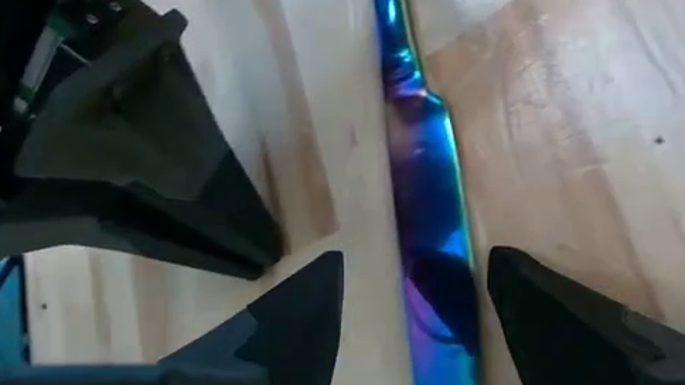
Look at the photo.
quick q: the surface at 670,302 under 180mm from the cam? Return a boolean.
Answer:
True
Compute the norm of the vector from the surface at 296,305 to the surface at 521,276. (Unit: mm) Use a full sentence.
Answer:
From the surface at 296,305 to the surface at 521,276 it is 43mm.
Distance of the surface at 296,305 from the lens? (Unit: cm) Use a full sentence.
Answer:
The distance between the lens and the surface at 296,305 is 7.6cm.
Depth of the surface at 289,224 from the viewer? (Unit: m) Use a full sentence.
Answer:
Seen from the camera, the surface at 289,224 lies at a depth of 0.144m.
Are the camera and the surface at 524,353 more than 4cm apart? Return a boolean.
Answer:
True
